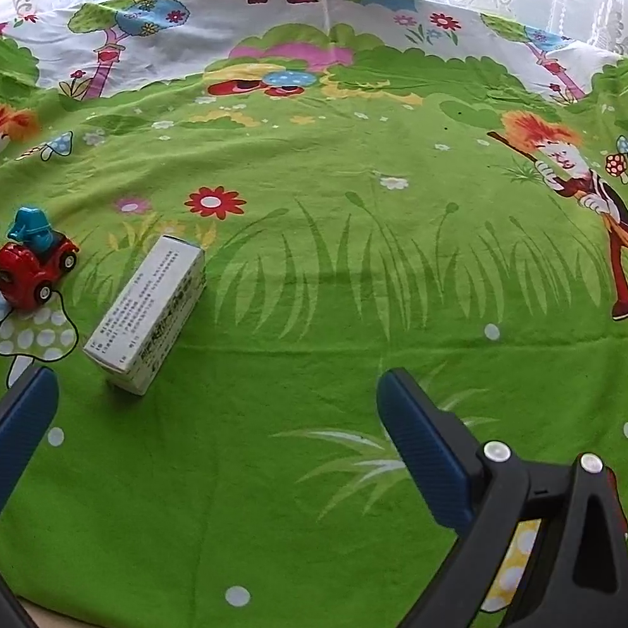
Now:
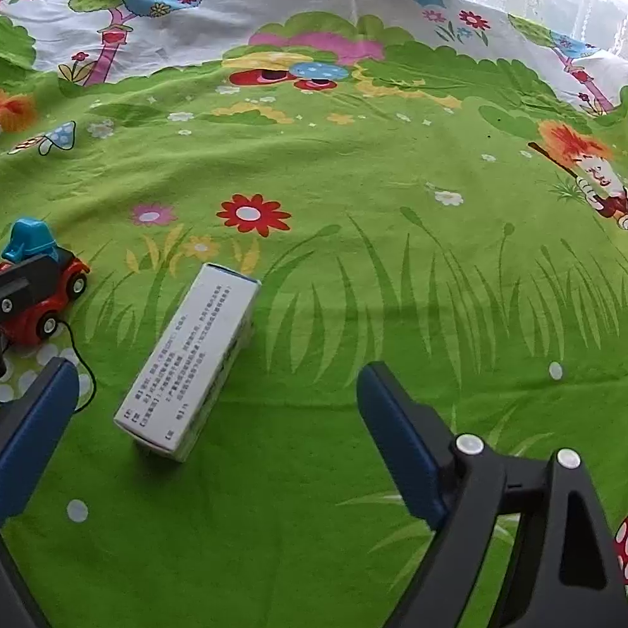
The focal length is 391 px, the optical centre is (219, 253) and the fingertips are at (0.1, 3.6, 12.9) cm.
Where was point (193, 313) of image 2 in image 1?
[149, 271]
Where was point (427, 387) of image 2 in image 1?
[356, 340]
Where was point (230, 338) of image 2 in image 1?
[174, 289]
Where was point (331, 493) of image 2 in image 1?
[264, 426]
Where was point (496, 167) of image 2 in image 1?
[447, 154]
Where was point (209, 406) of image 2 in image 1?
[163, 349]
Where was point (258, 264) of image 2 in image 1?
[215, 241]
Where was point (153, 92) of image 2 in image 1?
[140, 104]
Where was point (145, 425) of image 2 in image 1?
[106, 352]
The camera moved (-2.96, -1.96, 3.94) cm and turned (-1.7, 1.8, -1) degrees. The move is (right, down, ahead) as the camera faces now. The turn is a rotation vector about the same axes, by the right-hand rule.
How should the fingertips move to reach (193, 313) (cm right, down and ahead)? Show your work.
Same point in image 1: (149, 271)
Lens distortion: small
With the camera's turn undone = (149, 271) rotated by (1.7, -1.8, 1) degrees = (136, 258)
Parallax in x = 136 - 193 = -57 px
Pixels from centre = 136 - 219 = -83 px
Depth = (focal length * move right - pixels from centre * move ahead) / parallax = (391 * (-2.96) - (-83) * 3.94) / (-57) = (-1157.36 - (-327.02)) / (-57) = -830.34 / (-57) = 14.6 cm
Right of the camera = (x - centre x) * depth / focal length = (193 - 219) * 14.6 / 391 = -1.0 cm
Down from the camera = (y - centre y) * depth / focal length = (313 - 253) * 14.6 / 391 = 2.2 cm
From the fingertips = (right, down, depth) - fingertips = (-1.0, 2.2, 14.6) - (0.1, 3.6, 12.9) = (-1.1, -1.4, 1.7) cm
Between the fingers? no
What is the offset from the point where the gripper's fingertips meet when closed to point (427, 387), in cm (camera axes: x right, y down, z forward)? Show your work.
Same point in image 1: (356, 340)
Lens distortion: too large to triangulate
Depth by eye ≈ 14.5 cm
Right of the camera ≈ 9.1 cm
Down from the camera ≈ 5.9 cm
From the fingertips = (right, down, depth) - fingertips = (9.1, 5.9, 14.5) - (0.1, 3.6, 12.9) = (9.0, 2.3, 1.6) cm
Between the fingers? no
